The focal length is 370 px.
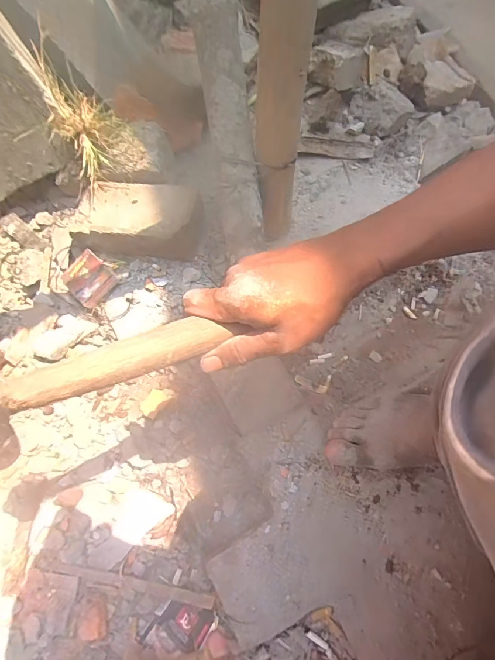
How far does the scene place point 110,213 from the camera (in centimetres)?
59.2

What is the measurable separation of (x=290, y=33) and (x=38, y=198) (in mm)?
564

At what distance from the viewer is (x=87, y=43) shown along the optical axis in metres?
0.625

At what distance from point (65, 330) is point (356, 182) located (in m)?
0.572

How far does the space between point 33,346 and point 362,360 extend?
0.529m

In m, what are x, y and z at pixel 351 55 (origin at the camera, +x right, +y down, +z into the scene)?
(0.193, -0.510, 0.694)

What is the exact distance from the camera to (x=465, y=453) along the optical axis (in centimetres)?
13.3

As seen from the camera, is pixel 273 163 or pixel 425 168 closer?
pixel 273 163

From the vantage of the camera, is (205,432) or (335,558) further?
(205,432)

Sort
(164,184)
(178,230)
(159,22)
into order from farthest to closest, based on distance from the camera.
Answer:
(159,22) > (164,184) > (178,230)

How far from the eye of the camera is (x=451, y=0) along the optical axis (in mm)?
883

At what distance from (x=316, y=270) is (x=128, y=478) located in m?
0.415

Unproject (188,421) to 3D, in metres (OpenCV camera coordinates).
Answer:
(-0.092, 0.142, 0.577)

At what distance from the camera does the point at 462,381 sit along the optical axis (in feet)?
0.501

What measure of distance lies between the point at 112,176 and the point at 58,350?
29.4 cm

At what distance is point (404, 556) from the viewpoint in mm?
457

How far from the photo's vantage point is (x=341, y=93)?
28.93 inches

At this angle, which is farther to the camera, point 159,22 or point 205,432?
point 159,22

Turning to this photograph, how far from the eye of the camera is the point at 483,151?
26.4cm

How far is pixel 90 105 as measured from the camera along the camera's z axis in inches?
25.40

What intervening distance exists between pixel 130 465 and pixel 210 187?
1.599 ft

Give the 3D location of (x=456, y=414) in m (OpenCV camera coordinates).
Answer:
(0.081, 0.033, 0.145)

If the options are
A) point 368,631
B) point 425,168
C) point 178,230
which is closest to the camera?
point 368,631
